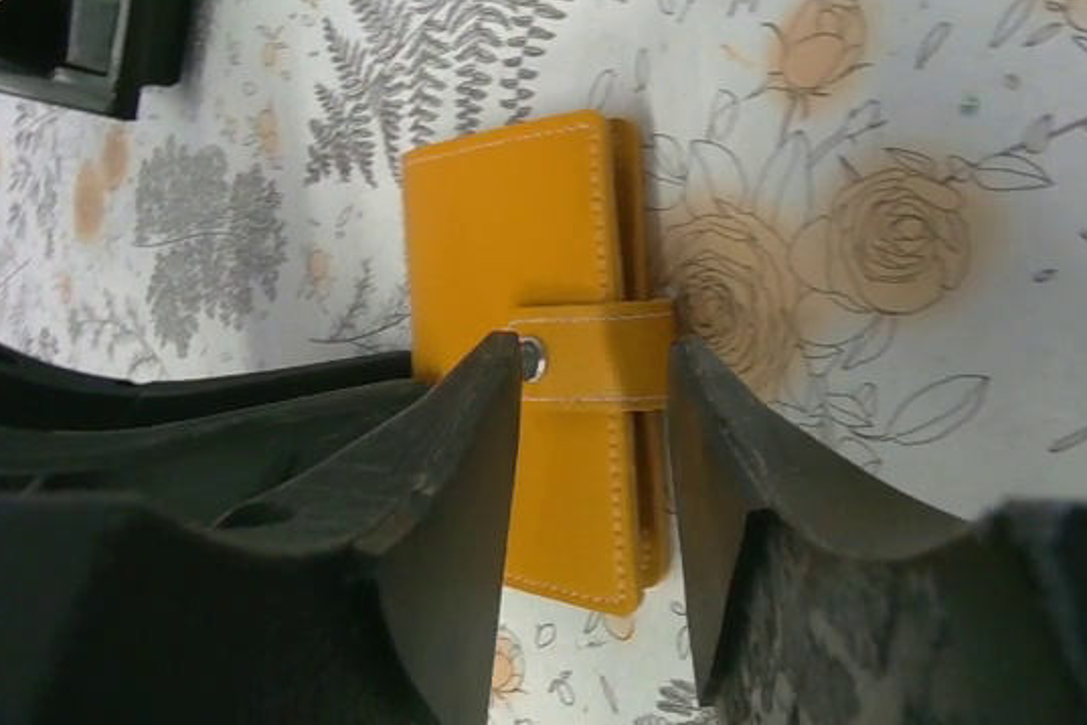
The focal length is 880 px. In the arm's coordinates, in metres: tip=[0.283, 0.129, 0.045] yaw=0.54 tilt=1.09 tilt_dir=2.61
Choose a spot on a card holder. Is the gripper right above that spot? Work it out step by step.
Card holder: at (527, 248)
Spot straight below the gripper: (729, 340)
Error right in the image ≈ -0.042 m
Error up in the image ≈ 0.020 m
Image right, in the arm's axes = (cos(yaw), sin(yaw)) = (cos(0.54), sin(0.54)) = (0.858, 0.514)
Image up, in the arm's axes = (-sin(yaw), cos(yaw)) = (-0.514, 0.858)
Move = error right · image right + error up · image up = -0.042 · (0.858, 0.514) + 0.020 · (-0.514, 0.858) = (-0.046, -0.004) m
Target = tip + move = (0.283, 0.129) + (-0.046, -0.004) = (0.237, 0.125) m
Length of the move = √((-0.046)² + (-0.004)²) = 0.046 m
Lined up (within 0.02 m)? 0.046 ≥ 0.02, so no
